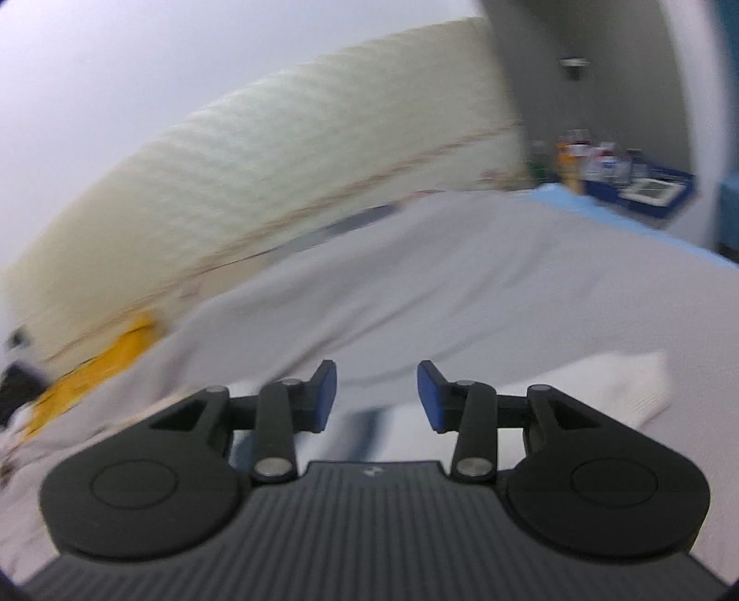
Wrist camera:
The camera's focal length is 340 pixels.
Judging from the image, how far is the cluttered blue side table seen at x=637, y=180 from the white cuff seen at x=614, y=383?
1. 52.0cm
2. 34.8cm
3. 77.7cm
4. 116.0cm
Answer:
3.
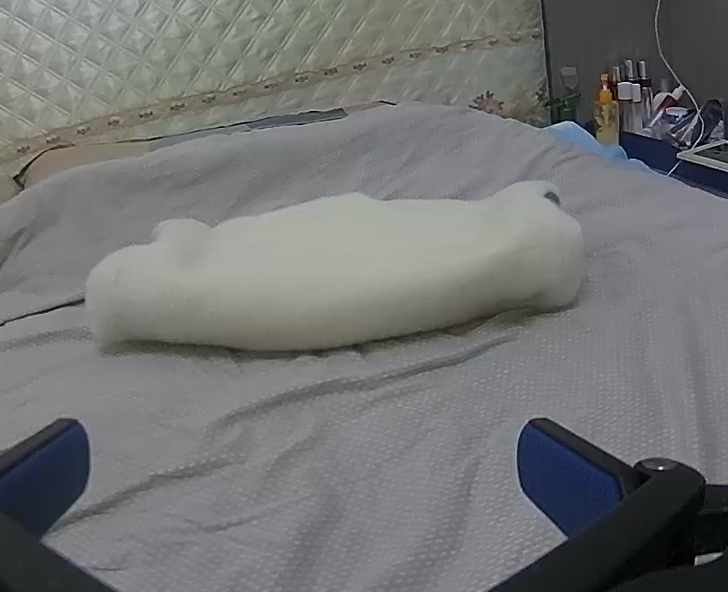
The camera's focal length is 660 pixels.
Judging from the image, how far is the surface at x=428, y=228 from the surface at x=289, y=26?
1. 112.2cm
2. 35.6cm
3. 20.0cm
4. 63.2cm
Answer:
4.
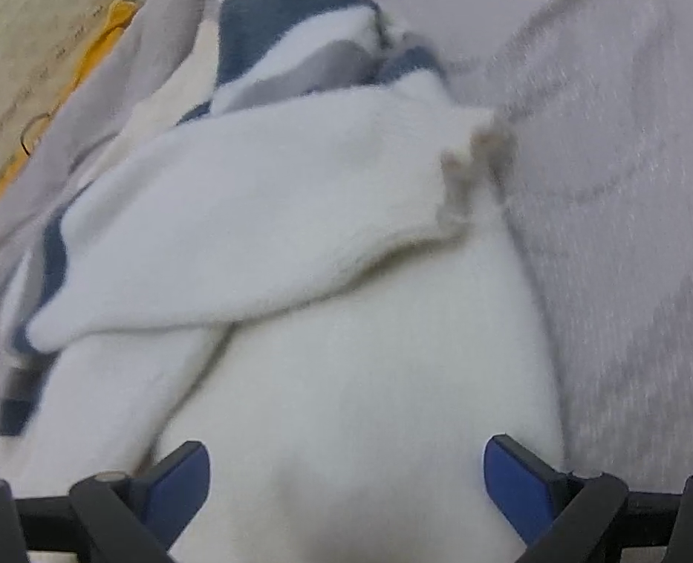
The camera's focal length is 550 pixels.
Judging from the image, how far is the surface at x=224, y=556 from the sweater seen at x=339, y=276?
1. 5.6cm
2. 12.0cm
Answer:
2.
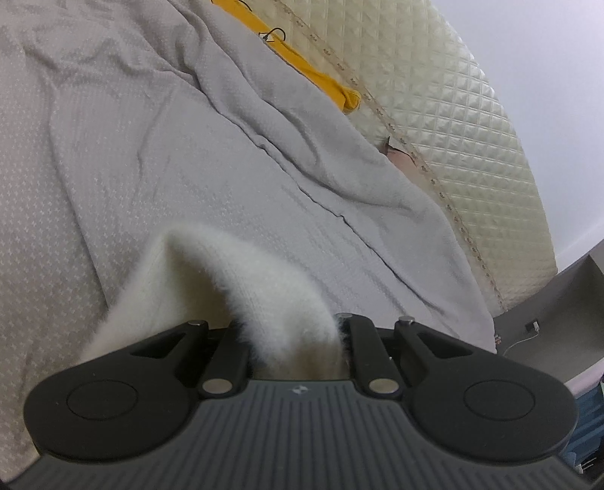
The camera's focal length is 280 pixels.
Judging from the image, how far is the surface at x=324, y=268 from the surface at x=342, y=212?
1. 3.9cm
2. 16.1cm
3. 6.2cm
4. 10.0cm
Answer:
2.
